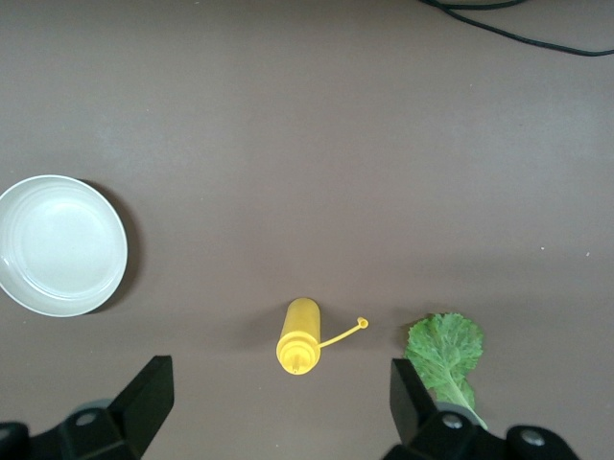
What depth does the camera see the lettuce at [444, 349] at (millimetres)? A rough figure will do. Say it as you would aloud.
Five hundred nineteen millimetres.
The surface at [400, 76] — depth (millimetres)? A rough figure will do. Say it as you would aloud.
Four hundred ninety-eight millimetres.
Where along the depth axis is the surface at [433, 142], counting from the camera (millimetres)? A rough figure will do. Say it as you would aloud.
Five hundred six millimetres.
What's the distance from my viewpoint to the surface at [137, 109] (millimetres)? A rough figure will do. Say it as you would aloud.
Five hundred nine millimetres.
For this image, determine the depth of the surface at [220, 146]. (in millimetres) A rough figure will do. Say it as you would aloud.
Five hundred thirteen millimetres.
